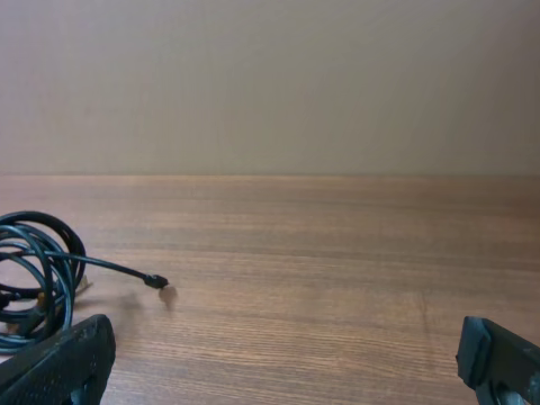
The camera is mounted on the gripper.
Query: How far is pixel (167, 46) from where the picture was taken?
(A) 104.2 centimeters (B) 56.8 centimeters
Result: (B) 56.8 centimeters
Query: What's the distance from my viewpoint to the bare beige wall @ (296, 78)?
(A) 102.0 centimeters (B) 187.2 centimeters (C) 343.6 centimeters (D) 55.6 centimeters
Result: (D) 55.6 centimeters
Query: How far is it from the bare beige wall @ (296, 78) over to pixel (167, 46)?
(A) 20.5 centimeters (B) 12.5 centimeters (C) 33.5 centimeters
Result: (A) 20.5 centimeters
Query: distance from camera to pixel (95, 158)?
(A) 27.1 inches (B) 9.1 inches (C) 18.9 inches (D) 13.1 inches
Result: (A) 27.1 inches
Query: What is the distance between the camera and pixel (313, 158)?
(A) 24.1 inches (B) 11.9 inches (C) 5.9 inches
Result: (A) 24.1 inches
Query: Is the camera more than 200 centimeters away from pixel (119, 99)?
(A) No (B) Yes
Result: (A) No
